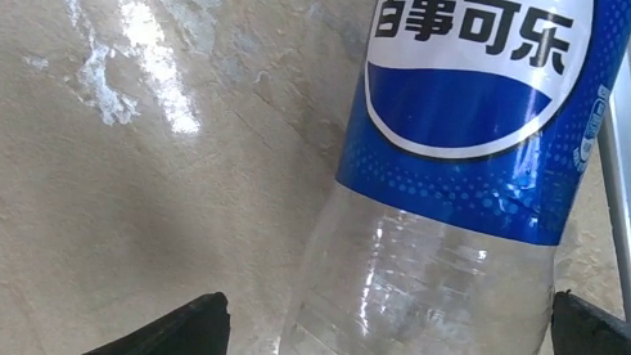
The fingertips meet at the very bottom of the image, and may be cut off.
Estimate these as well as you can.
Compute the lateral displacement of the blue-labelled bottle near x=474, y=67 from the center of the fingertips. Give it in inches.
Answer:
0.7 inches to the right
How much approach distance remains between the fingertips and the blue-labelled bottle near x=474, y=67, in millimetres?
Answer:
12 millimetres
